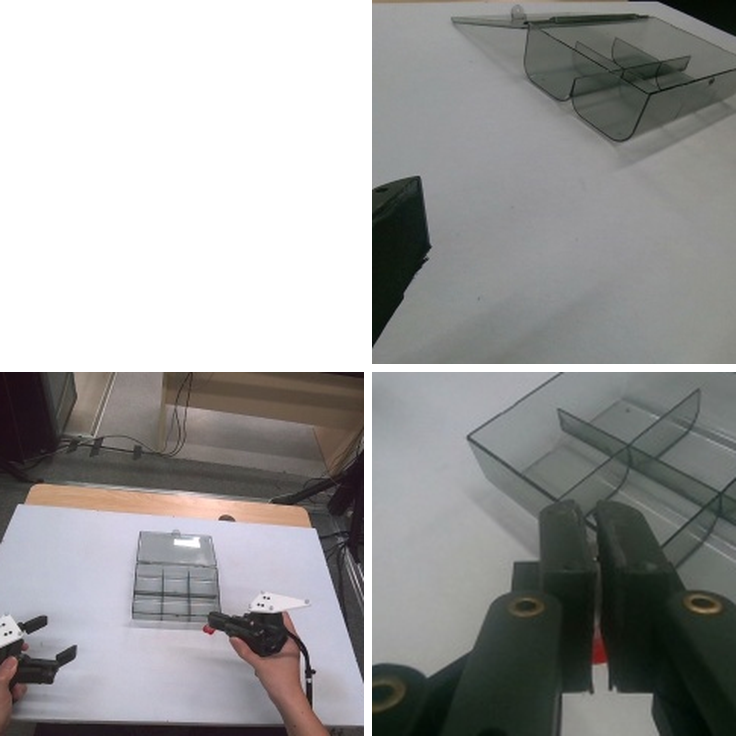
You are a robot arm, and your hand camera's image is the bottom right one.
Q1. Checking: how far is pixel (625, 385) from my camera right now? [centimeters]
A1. It's roughly 29.4 cm from the lens.

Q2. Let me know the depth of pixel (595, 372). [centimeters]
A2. 27.2 cm from the camera.

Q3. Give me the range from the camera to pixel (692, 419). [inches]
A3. Approximately 10.3 in.

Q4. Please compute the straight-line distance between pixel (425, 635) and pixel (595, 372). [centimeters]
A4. Straight line: 18.6 cm.

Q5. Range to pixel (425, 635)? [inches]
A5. Roughly 8.8 in.

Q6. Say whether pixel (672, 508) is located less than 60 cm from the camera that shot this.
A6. yes

